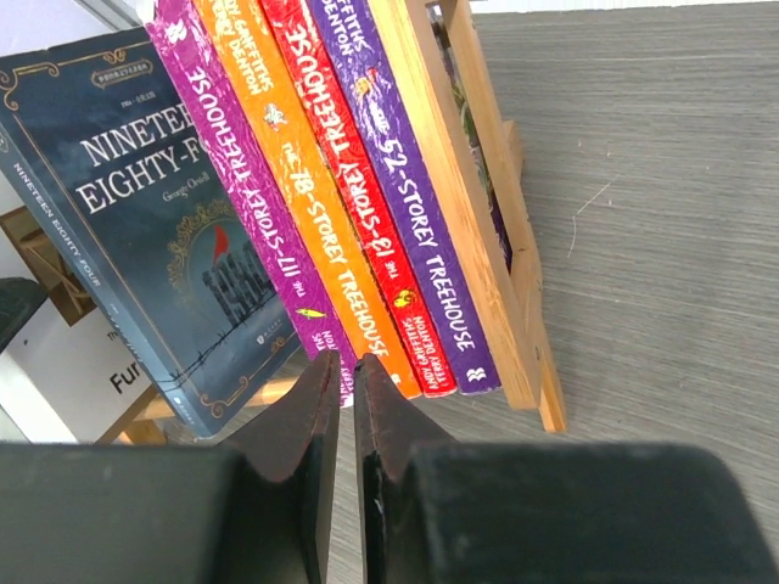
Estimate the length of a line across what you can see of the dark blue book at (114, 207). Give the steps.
True size: about 20.8 cm
Opposite edges: (38, 51), (222, 426)
Size in the image = sqrt((222 - 38)^2 + (426 - 51)^2) = 418 px
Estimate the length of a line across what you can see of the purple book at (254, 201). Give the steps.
True size: about 2.1 cm
Opposite edges: (237, 210), (279, 190)
Size in the image = sqrt((279 - 237)^2 + (210 - 190)^2) = 47 px
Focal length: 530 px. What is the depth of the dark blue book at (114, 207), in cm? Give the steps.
Depth = focal length * true size / size in the image = 530 * 20.8 / 418 = 26.4 cm
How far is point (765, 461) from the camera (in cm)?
27.3
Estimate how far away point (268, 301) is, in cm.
33.6
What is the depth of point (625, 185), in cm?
34.2
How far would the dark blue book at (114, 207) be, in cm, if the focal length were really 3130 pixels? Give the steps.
Depth = focal length * true size / size in the image = 3130 * 20.8 / 418 = 155.8 cm
